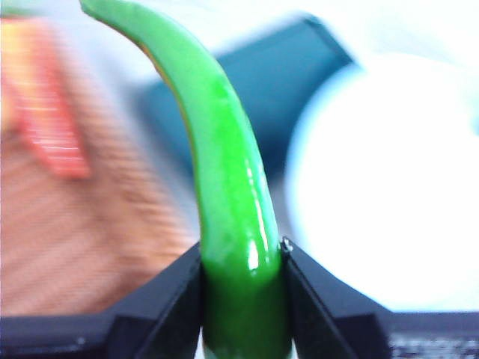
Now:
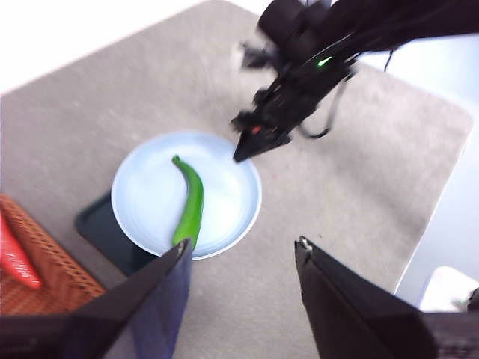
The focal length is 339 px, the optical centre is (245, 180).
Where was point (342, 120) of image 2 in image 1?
out of view
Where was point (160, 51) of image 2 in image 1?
out of view
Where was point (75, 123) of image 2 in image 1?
out of view
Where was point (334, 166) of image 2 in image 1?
out of view
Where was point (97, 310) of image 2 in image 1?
on the gripper
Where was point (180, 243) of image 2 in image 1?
on the gripper
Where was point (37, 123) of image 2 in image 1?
out of view
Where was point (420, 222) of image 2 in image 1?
out of view
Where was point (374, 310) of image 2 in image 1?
on the gripper
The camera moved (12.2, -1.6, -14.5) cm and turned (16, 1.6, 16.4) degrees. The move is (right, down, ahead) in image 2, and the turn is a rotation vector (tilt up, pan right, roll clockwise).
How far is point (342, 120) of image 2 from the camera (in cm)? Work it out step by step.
In image 1: out of view, so can't triangulate
Depth by eye: about 71.9 cm
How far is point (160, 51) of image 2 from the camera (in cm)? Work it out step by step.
In image 1: out of view, so can't triangulate
Depth by eye: about 81.9 cm
